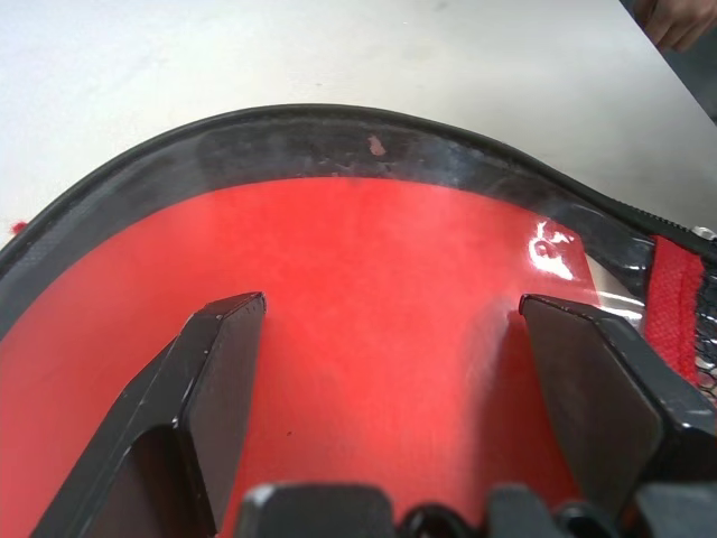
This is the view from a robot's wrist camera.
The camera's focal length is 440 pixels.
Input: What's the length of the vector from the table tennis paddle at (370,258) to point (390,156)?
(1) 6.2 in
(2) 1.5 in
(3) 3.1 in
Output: (2)
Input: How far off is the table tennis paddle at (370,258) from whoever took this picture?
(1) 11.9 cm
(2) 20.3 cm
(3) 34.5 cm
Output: (1)
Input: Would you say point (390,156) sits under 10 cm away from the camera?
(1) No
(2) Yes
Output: (1)
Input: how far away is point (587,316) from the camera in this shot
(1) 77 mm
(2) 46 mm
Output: (1)
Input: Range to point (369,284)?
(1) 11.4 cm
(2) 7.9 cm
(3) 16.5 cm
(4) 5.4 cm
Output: (1)
